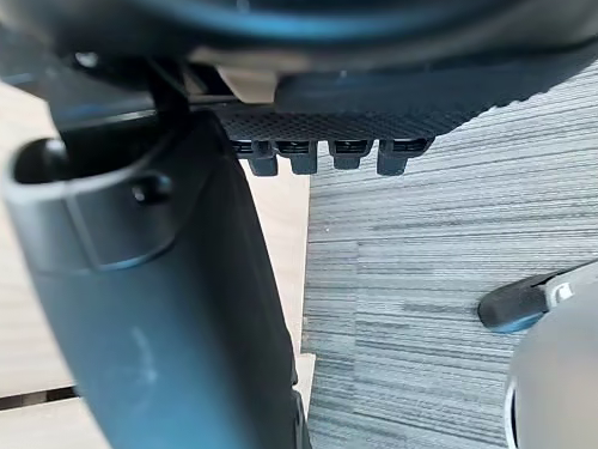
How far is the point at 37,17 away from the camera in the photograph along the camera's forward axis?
0.157 feet

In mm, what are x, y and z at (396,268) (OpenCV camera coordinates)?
(180, 82, 657)

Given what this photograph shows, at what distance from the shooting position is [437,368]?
1.917 feet

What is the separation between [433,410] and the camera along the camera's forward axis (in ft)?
1.888

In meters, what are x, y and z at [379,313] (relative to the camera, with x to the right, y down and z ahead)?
(0.150, 0.165, 0.660)

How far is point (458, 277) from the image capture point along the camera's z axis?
1.942 feet

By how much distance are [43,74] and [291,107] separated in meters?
0.034

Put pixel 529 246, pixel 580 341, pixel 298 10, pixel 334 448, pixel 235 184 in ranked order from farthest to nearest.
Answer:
pixel 334 448
pixel 529 246
pixel 580 341
pixel 235 184
pixel 298 10

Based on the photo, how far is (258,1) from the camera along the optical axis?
4.4 centimetres

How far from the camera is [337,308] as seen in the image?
0.710 m

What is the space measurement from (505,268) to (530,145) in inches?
7.99

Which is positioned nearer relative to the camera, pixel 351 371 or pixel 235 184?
pixel 235 184

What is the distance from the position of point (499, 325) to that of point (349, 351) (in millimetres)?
275

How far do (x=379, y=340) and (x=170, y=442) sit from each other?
25.06 inches

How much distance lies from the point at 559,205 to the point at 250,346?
2.025 ft

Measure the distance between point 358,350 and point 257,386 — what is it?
0.650 meters

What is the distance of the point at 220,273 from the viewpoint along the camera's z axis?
6.0 centimetres

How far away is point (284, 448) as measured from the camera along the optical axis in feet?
0.246

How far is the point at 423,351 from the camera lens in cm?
60.2

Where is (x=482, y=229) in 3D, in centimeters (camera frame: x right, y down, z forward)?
(30.6, 0.7, 58.4)

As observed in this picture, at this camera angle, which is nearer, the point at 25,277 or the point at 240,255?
the point at 240,255

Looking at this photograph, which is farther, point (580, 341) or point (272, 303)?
point (580, 341)

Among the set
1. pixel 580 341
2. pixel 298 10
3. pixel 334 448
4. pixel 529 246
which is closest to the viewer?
pixel 298 10
